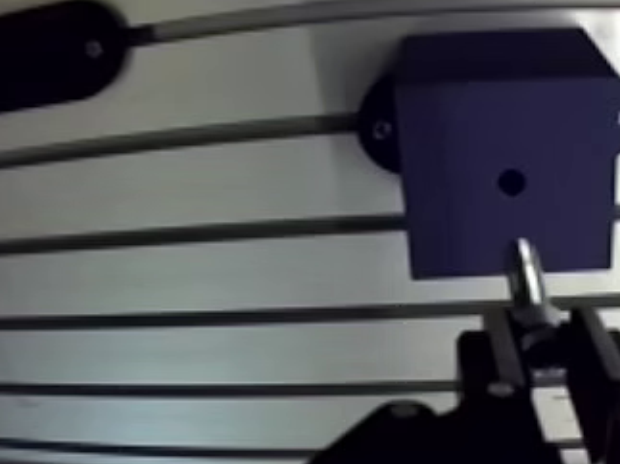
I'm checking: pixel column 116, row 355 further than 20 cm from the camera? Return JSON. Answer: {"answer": true}
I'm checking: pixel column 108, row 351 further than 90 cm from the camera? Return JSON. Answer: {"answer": false}
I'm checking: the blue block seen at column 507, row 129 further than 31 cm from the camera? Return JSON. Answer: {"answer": false}
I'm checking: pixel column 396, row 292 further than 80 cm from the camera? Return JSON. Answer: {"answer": false}
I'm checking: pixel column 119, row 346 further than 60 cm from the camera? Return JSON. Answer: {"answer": false}
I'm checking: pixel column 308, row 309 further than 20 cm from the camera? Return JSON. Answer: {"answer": true}
